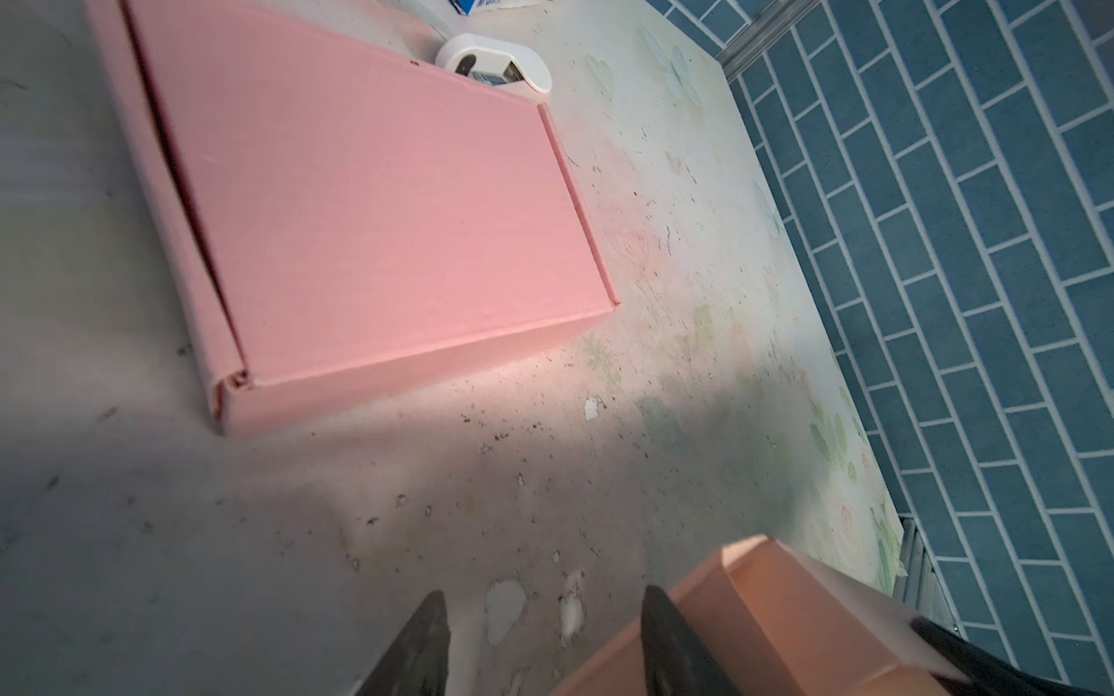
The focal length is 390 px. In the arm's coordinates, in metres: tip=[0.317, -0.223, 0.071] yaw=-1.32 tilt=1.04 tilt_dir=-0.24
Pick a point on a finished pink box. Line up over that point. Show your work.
Finished pink box: at (361, 192)
Spot straight below the gripper: (428, 592)
Gap right in the picture: about -0.053 m
Gap up in the picture: about 0.103 m
Picture right, in the arm's axes = (cos(yaw), sin(yaw)) = (cos(-1.32), sin(-1.32)) = (0.248, -0.969)
Picture up, in the arm's axes = (-sin(yaw), cos(yaw)) = (0.969, 0.248)
Move = gap right * picture right + gap up * picture up = -0.053 * (0.248, -0.969) + 0.103 * (0.969, 0.248) = (0.087, 0.077) m
Goal = tip + move = (0.317, -0.223) + (0.087, 0.077) = (0.404, -0.146) m
Length of the move = sqrt(0.087^2 + 0.077^2) = 0.116 m
Already lined up (within 0.02 m)? 0.116 >= 0.02, so no
